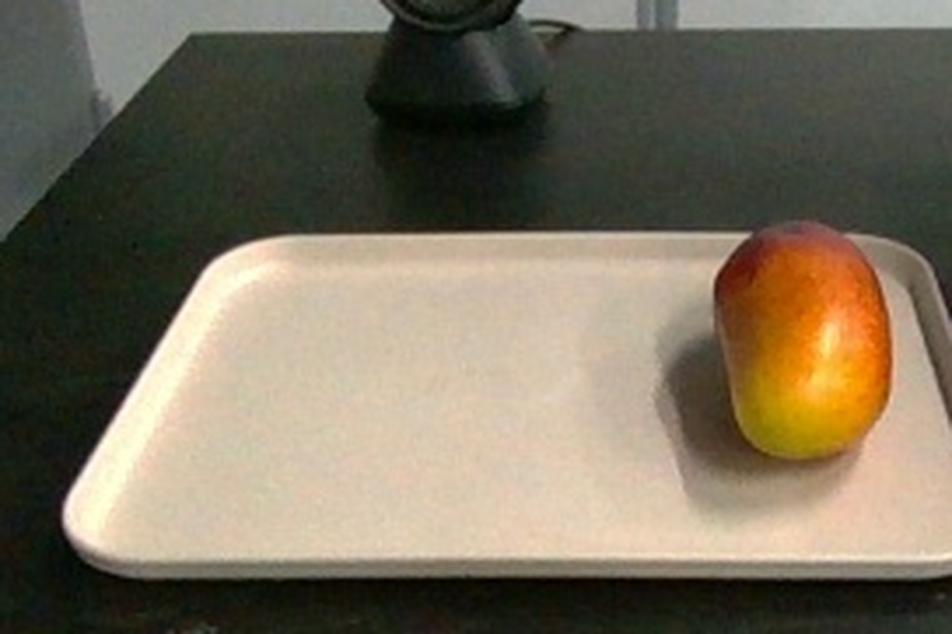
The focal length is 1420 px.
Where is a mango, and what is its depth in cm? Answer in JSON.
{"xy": [803, 338], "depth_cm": 46.7}
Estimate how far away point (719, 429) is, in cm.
50.6
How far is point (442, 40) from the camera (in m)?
0.752
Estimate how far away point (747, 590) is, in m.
0.436
